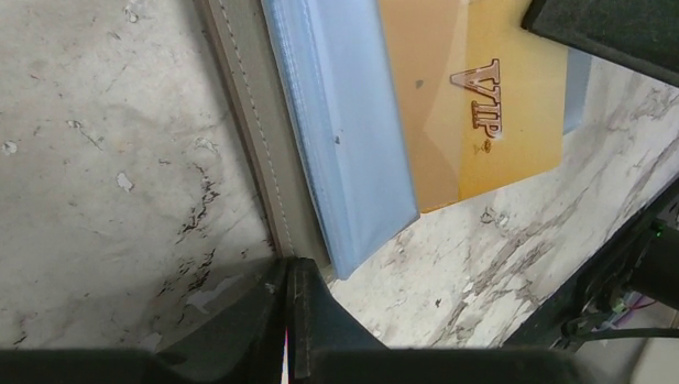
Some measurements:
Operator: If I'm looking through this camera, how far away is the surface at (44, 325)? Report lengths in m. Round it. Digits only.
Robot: 0.10
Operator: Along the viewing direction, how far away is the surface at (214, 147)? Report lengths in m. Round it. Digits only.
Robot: 0.12
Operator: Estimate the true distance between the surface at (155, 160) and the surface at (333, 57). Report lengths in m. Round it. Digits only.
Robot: 0.05
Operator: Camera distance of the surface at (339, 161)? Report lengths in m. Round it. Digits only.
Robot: 0.13
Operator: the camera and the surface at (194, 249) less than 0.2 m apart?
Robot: Yes.
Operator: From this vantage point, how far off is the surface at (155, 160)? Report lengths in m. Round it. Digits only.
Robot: 0.11
